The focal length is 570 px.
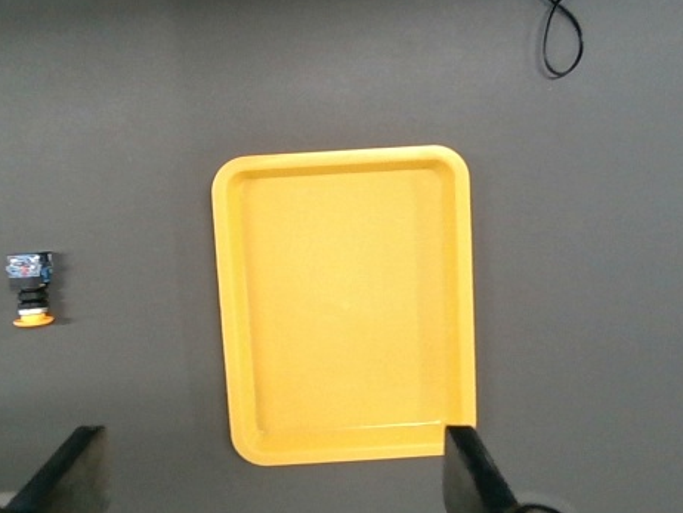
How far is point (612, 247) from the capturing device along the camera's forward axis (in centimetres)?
64.2

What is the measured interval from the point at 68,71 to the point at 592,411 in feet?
2.253

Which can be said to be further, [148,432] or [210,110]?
[148,432]

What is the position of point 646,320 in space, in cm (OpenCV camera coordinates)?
(33.7, 7.0, 65.5)

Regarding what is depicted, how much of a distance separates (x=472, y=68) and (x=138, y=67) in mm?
353

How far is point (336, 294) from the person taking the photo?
0.630 meters

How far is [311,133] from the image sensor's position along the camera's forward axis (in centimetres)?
60.7

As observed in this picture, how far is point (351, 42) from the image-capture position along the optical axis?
23.47 inches

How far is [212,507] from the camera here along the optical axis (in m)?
0.657

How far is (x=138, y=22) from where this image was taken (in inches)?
22.84

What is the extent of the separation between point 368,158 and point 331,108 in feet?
0.234

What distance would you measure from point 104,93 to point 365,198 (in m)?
0.301

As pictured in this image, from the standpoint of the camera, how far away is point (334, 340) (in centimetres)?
63.7

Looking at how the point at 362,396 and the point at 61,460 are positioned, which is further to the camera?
the point at 362,396

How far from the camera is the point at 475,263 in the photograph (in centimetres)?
63.6

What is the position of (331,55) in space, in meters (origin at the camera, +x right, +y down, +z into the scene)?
(-0.011, -0.212, 0.597)

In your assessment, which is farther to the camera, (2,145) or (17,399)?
(17,399)

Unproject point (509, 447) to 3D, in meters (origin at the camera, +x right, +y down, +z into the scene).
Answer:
(0.190, 0.217, 0.667)

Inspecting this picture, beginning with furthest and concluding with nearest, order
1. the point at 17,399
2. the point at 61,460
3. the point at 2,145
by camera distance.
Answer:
the point at 17,399, the point at 2,145, the point at 61,460

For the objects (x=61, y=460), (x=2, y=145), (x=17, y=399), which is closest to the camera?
(x=61, y=460)

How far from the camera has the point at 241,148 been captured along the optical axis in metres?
0.605

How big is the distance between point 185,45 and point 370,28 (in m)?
0.195

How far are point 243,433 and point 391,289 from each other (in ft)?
0.744
